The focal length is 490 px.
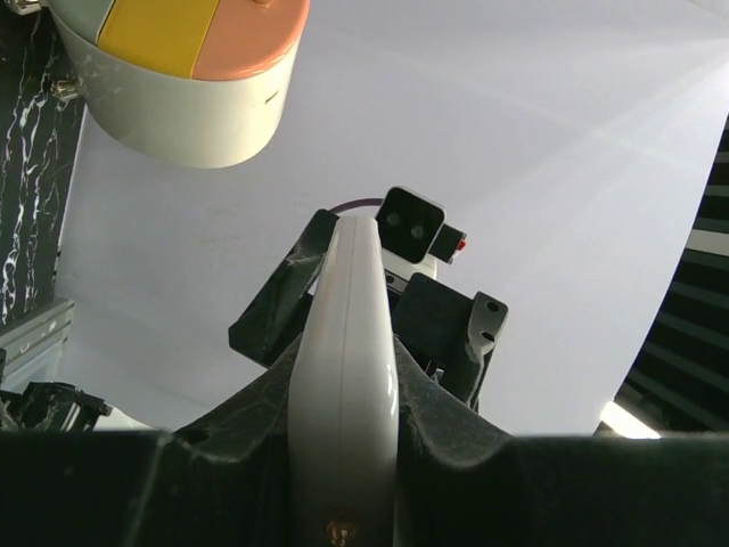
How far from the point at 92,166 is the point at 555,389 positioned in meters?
0.84

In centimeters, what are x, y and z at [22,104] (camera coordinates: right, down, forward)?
(-35.2, -17.4, 49.5)

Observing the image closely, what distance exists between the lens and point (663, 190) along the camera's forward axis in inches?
32.51

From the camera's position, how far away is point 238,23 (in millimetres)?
455

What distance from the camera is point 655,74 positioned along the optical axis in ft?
2.59

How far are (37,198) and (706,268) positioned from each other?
2.39m

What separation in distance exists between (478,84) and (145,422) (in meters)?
0.77

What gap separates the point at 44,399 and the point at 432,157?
604 mm

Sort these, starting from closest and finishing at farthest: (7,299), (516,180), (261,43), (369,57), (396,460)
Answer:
(396,460)
(261,43)
(7,299)
(369,57)
(516,180)

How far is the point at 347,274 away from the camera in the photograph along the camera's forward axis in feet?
0.38

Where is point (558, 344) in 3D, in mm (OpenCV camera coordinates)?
(337, 124, 858)

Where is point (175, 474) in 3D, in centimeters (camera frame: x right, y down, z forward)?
(-1.6, 1.7, 4.0)

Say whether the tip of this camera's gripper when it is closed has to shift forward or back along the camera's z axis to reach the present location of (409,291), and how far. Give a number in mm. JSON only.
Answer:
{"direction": "forward", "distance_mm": 147}

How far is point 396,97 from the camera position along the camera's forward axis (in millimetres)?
757

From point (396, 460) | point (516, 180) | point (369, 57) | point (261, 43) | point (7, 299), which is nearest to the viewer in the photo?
point (396, 460)

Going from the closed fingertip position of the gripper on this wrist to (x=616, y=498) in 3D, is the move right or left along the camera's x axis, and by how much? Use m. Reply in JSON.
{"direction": "right", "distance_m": 0.022}

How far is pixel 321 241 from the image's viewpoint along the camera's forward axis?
270mm

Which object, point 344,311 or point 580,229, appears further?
point 580,229

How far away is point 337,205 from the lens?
0.78 m

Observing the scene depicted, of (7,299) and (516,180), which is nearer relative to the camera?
(7,299)

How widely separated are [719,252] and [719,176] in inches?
13.83

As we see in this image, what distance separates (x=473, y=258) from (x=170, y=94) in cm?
53.0

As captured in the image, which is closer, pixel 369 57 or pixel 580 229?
pixel 369 57

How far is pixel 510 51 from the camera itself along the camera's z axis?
2.498ft

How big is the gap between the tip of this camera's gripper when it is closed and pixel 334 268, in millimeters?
34

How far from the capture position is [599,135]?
0.80m

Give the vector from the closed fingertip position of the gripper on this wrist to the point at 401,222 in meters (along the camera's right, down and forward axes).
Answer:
(0.030, -0.053, 0.182)
